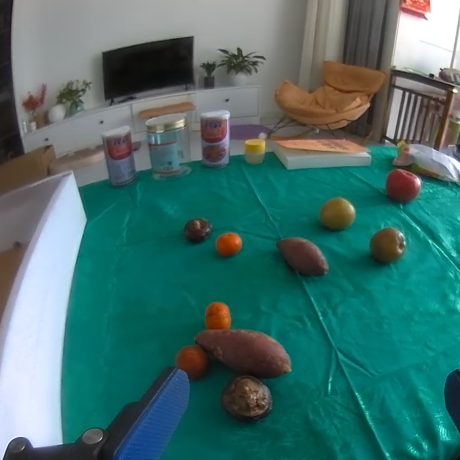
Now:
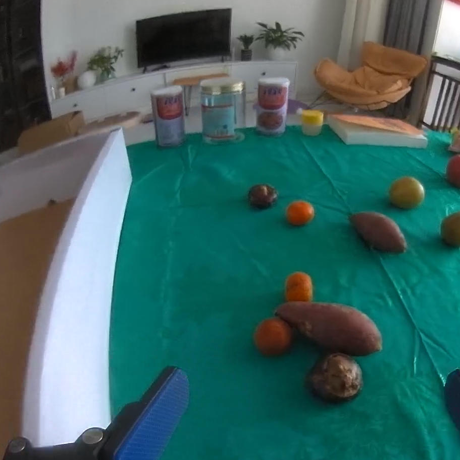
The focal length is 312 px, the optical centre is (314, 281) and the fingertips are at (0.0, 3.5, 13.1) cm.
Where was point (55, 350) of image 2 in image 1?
[8, 378]
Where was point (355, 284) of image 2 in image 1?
[276, 308]
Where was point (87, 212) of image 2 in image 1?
[37, 256]
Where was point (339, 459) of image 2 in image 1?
out of view
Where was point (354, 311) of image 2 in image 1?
[261, 335]
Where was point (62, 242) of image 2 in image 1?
[15, 285]
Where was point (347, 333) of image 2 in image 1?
[253, 357]
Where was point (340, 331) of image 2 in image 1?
[247, 356]
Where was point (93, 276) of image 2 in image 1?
[44, 314]
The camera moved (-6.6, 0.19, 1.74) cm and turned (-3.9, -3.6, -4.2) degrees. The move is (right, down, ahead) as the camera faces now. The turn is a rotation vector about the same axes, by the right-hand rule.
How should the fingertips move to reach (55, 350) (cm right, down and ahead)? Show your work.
Match in image 1: (8, 378)
Lens distortion: too large to triangulate
Depth by eye ≈ 13.7 cm
Right of the camera ≈ -15.8 cm
Down from the camera ≈ 4.2 cm
Offset = (right, down, depth) − fingertips = (-15.8, 4.2, 13.7) − (0.0, 3.5, 13.1) = (-15.8, 0.7, 0.6) cm
Would closing now pinch that exact spot? no
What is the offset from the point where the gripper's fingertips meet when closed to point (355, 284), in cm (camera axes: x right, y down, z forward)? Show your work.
Match in image 1: (276, 308)
Lens distortion: small
With the camera's turn undone = (276, 308) rotated by (3.9, 3.6, 4.2) degrees = (295, 285)
Disparity in x = 295 − 355 = -60 px
Pixels from centre = 295 − 314 = -19 px
Depth = (focal length × move right − pixels from centre × move ahead) / disparity = (312 × (-6.6) − (-19) × 1.74) / (-60) = (-2059.2 − (-33.06)) / (-60) = -2026.14 / (-60) = 33.8 cm
Right of the camera = (x − centre x) × depth / focal length = (355 − 314) × 33.8 / 312 = 4.4 cm
Down from the camera = (y − centre y) × depth / focal length = (284 − 281) × 33.8 / 312 = 0.3 cm
Offset = (right, down, depth) − fingertips = (4.4, 0.3, 33.8) − (0.0, 3.5, 13.1) = (4.4, -3.2, 20.7) cm
Would closing now pinch that exact spot? no
